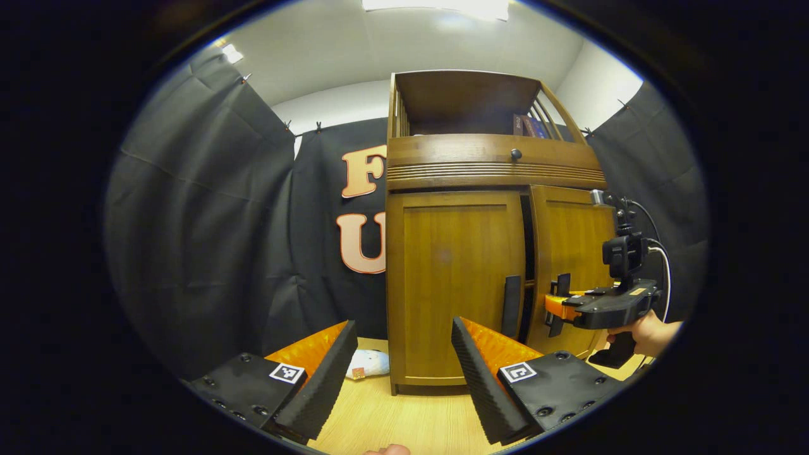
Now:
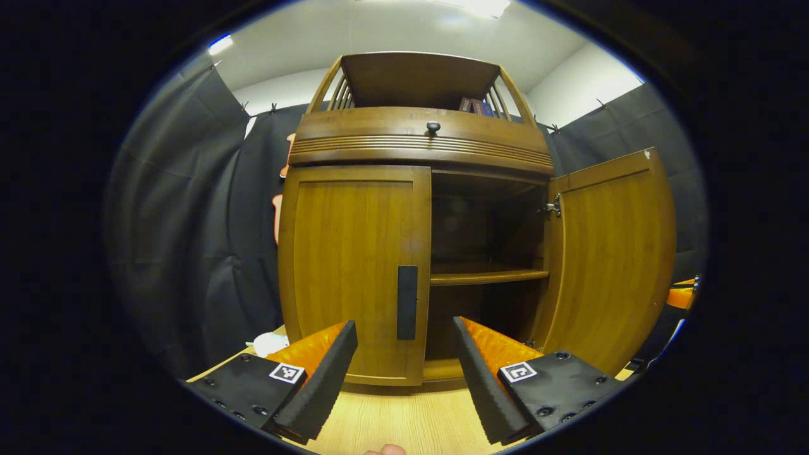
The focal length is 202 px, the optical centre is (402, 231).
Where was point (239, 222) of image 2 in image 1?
[301, 242]
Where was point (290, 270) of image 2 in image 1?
[400, 289]
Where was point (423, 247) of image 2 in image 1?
[519, 261]
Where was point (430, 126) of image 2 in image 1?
[513, 154]
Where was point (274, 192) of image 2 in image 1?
[338, 212]
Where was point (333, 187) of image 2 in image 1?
[438, 212]
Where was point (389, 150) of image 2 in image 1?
[481, 176]
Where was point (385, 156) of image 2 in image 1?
[479, 182]
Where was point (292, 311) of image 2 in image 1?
[399, 327]
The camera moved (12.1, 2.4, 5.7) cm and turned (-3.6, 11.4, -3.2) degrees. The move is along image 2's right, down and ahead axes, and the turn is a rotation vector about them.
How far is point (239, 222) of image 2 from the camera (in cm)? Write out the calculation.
Same point in image 1: (301, 242)
Lens distortion: too large to triangulate
Estimated depth ≈ 78.2 cm
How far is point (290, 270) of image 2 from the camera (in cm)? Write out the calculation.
Same point in image 1: (400, 289)
Lens distortion: too large to triangulate
Estimated depth ≈ 33.2 cm
